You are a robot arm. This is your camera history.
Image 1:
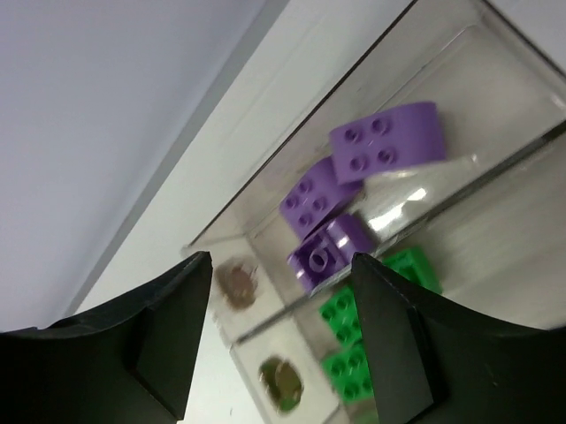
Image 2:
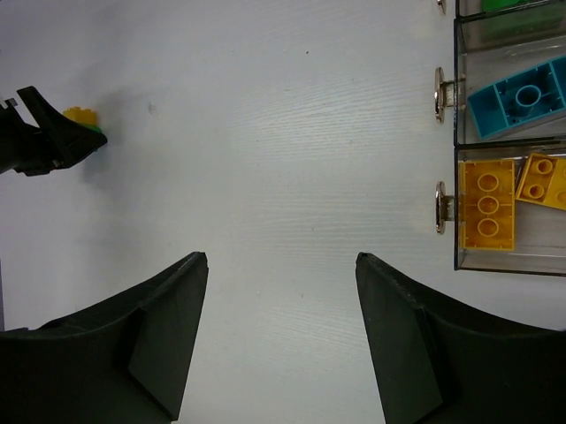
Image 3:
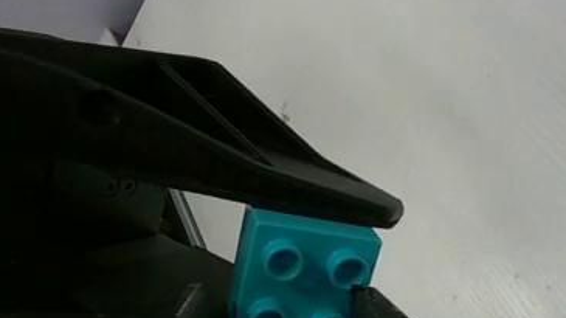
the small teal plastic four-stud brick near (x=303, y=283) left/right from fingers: right by 0.6 cm
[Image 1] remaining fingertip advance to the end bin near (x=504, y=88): 8.3 cm
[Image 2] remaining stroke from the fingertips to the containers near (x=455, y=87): 11.8 cm
